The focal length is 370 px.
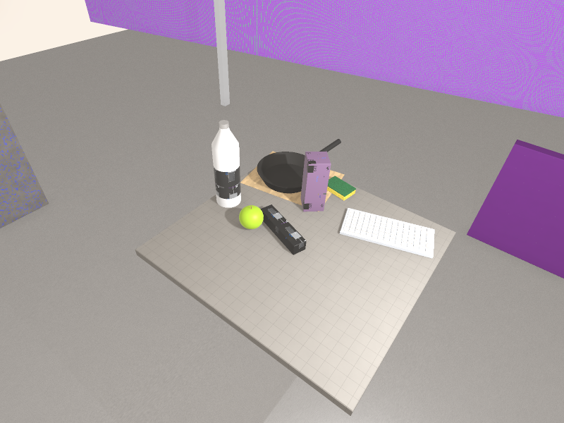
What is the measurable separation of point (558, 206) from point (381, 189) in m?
1.08

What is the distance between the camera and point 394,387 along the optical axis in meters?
1.70

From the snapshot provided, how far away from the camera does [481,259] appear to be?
90.86 inches

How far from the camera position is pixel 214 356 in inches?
69.67

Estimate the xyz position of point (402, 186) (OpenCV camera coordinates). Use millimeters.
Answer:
(910, -190, 2833)

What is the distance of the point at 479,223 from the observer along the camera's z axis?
7.757 feet

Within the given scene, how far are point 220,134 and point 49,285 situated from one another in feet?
4.97

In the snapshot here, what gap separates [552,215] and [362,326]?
67.09 inches

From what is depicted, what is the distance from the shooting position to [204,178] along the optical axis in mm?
2801

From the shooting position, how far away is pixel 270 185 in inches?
54.19

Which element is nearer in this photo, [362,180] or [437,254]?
[437,254]

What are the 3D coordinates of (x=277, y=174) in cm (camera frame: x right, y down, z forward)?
(-1.8, -14.6, 147.8)

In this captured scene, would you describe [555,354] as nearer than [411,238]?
No

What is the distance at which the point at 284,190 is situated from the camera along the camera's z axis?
1.38m

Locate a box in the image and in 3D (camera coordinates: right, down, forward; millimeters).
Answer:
[283, 230], at (6, 60, 1195)

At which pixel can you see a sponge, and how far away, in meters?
(340,188), 1.395 meters

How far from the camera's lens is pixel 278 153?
1522 millimetres

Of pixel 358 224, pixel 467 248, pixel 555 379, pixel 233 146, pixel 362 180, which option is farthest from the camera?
pixel 362 180

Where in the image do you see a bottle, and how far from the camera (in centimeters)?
(226, 166), 120.8 centimeters

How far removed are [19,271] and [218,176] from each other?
157.6 centimetres
